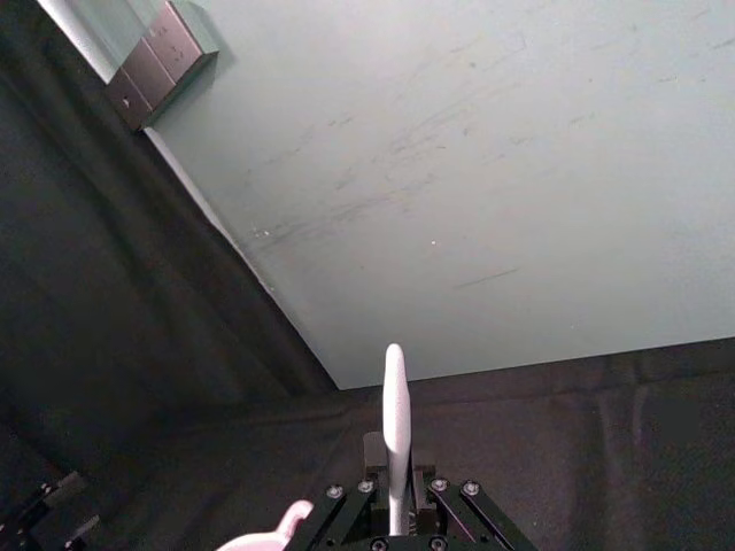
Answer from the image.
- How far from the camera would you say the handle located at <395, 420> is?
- Estimated at 14.9 cm.
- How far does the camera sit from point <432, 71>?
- 61.6 cm or so.
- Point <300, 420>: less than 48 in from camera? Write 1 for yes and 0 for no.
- 1
